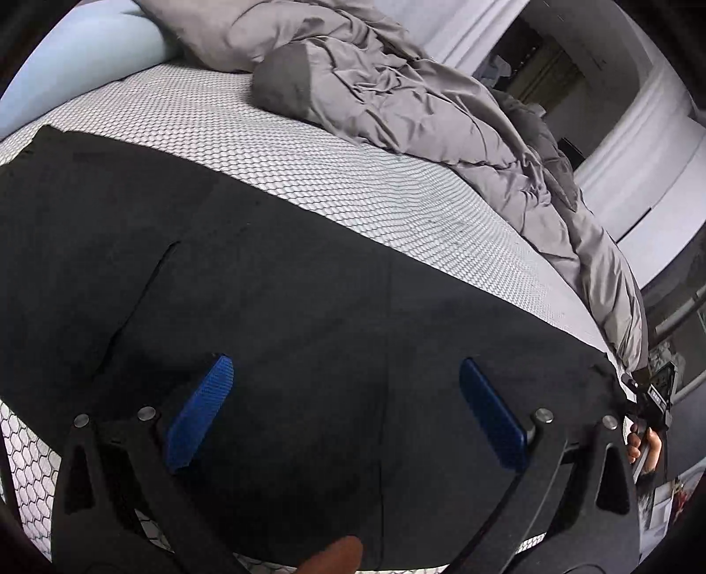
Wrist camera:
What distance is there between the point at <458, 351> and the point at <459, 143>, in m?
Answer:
around 0.516 m
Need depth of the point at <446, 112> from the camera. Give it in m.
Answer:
around 0.520 m
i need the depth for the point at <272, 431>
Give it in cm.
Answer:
around 13.8 cm
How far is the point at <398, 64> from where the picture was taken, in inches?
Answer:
around 22.2 in
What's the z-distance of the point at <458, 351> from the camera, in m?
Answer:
around 0.246 m
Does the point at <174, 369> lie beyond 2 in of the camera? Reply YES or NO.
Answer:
YES
